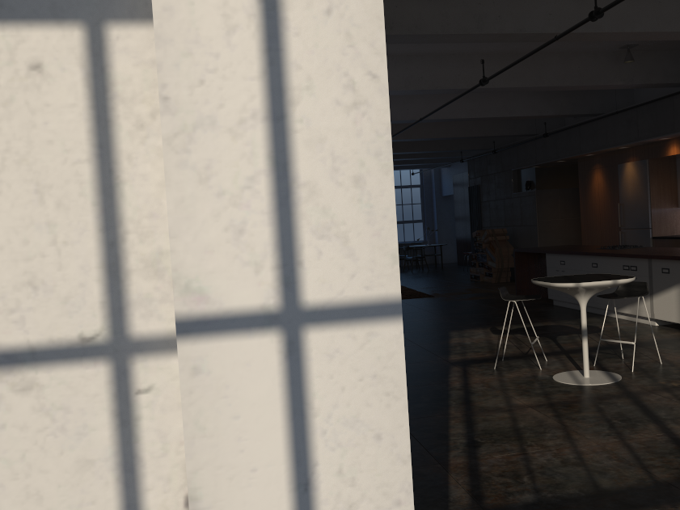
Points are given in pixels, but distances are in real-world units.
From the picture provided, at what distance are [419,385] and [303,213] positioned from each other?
5.79 metres

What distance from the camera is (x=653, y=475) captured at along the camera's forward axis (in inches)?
162

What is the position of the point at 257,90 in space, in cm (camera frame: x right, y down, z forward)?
(-14, -29, 126)

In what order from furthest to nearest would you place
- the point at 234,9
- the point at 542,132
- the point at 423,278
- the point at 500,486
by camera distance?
the point at 423,278
the point at 542,132
the point at 500,486
the point at 234,9

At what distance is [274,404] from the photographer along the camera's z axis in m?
1.28

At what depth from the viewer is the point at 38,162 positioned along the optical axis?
1.33 m

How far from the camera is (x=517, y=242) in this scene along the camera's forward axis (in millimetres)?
17433

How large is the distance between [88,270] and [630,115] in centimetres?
1250

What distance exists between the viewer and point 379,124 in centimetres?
129

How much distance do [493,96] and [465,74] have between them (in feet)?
10.8

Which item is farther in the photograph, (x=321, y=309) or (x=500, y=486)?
(x=500, y=486)

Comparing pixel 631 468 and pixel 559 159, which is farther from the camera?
pixel 559 159

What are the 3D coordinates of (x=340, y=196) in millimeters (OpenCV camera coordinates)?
(2, -105, 1286)

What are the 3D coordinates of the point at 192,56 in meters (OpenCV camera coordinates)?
(-0.25, -0.34, 1.24)

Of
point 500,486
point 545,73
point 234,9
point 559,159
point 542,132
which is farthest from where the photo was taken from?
point 542,132

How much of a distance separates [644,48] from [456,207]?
561 inches

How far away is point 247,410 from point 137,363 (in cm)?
25

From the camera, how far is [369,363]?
4.27 ft

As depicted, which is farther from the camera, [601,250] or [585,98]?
[585,98]

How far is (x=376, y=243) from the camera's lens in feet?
4.26

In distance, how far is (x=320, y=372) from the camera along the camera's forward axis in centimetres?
129

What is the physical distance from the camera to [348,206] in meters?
1.29

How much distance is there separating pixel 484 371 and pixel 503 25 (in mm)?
3581
